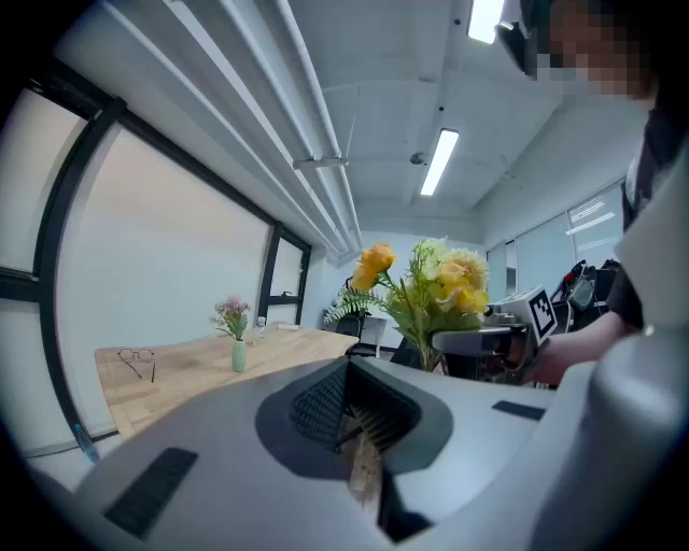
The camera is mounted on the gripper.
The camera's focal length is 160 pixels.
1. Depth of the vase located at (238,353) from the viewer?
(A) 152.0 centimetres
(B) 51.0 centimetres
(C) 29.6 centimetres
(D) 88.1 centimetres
B
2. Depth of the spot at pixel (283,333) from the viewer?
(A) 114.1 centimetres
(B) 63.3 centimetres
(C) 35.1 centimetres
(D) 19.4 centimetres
A
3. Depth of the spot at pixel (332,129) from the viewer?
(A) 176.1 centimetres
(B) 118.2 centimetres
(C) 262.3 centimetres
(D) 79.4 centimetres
D
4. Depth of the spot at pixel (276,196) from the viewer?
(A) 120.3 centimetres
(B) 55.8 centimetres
A
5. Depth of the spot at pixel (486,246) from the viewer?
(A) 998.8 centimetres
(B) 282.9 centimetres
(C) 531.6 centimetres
B
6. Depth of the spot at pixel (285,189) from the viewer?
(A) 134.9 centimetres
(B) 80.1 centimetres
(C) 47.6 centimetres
A
